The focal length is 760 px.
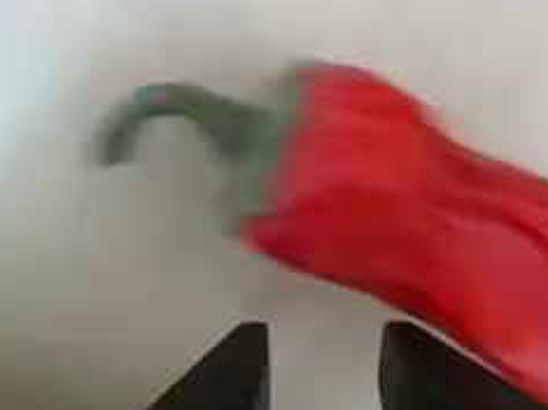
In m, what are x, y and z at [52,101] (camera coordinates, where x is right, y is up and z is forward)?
(-0.036, 0.017, 0.122)

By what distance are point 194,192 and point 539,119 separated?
0.214 ft

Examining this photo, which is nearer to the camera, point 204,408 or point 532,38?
point 204,408

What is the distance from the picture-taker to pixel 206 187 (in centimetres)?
12.9

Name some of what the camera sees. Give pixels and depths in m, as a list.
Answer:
- long red pepper [518,273]: 0.128 m

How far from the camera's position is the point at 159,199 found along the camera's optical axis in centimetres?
12.8

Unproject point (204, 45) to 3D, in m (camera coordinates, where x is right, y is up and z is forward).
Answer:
(-0.012, 0.027, 0.127)

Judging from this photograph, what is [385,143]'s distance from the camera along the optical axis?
12.5 cm

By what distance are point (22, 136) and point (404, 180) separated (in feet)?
0.206

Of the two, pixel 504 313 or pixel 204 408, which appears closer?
pixel 204 408

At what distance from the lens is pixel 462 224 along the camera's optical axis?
0.126 meters

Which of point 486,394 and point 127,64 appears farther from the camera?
point 127,64

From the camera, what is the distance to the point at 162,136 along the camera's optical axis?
0.416ft

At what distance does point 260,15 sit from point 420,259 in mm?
49

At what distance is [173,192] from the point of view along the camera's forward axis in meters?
0.128

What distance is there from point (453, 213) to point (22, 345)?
0.248 feet

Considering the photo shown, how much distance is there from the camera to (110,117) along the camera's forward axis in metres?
0.125

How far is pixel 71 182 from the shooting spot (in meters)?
0.124
